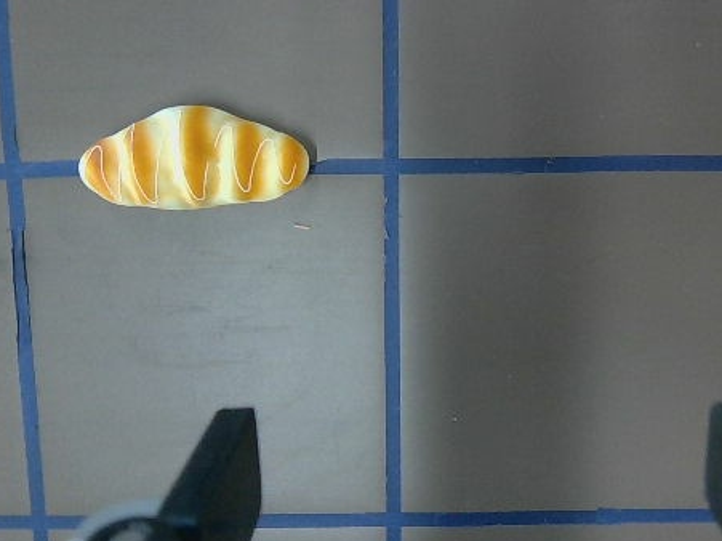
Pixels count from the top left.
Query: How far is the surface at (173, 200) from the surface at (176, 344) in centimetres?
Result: Straight-line distance, the surface at (173, 200) to the surface at (176, 344): 9.9 cm.
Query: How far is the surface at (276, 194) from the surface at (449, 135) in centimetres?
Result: Straight-line distance, the surface at (276, 194) to the surface at (449, 135): 11.0 cm.
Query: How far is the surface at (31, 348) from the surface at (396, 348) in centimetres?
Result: Straight-line distance, the surface at (31, 348) to the surface at (396, 348): 23.2 cm.
